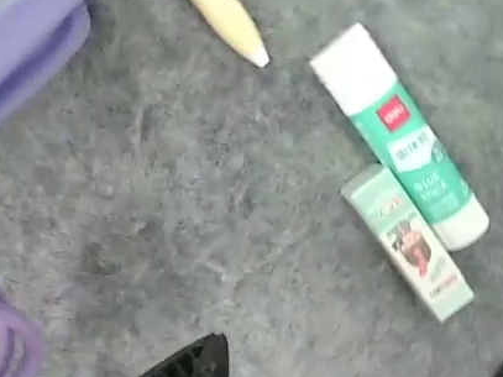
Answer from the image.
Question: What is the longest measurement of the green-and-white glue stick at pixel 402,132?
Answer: Approx. 3.2 inches

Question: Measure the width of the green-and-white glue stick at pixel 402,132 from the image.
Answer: Approx. 0.8 inches

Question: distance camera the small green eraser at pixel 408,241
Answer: Approx. 7.4 inches

